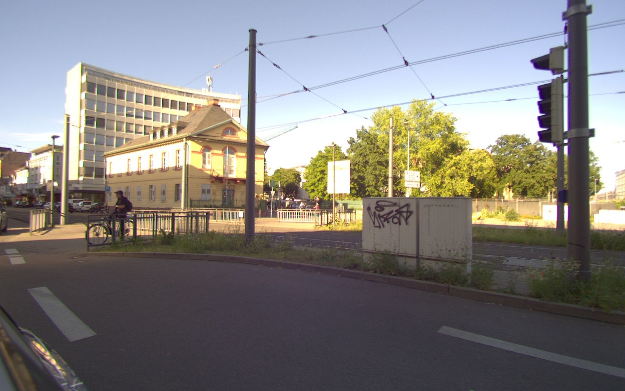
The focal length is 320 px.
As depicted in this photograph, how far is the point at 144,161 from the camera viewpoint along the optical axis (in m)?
45.0

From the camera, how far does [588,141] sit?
15.1 feet

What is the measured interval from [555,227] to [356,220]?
9.79 metres

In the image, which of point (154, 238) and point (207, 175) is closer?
point (154, 238)

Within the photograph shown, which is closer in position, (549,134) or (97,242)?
(549,134)

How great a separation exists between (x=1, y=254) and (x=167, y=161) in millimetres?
35307

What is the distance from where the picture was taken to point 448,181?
60432 mm

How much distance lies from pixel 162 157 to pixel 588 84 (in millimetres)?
43912

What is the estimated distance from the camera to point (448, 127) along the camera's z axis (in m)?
61.5

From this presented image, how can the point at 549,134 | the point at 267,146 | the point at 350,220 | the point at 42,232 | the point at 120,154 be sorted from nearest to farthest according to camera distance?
the point at 549,134, the point at 42,232, the point at 350,220, the point at 267,146, the point at 120,154

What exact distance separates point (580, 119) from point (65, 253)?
1052 centimetres

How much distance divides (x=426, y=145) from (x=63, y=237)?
55289mm

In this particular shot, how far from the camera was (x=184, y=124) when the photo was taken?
42381 mm

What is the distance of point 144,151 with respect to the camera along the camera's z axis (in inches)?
1776

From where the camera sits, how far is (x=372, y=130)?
218 feet

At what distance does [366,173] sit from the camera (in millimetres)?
66839

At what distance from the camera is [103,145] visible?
64724 mm

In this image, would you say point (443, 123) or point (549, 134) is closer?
point (549, 134)

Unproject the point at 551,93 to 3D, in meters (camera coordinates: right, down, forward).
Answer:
(4.20, -1.70, 5.60)

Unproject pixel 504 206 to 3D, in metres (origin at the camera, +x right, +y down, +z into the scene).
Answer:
(26.67, 1.63, 44.08)

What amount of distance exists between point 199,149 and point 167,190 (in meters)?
7.19

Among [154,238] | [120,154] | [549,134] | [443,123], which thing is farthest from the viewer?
[443,123]

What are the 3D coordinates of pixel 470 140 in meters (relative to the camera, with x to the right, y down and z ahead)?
(29.93, -9.53, 59.59)
